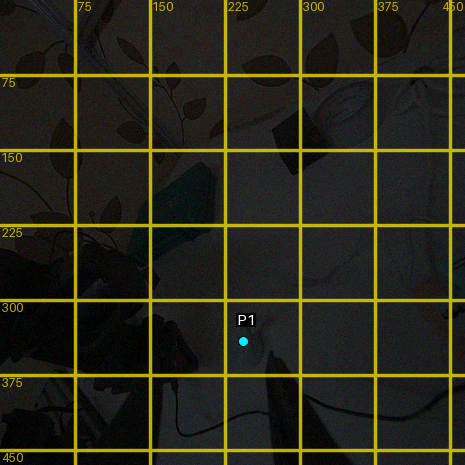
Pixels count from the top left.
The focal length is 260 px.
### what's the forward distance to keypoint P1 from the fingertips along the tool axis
approx. 7.0 inches

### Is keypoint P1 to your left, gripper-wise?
no

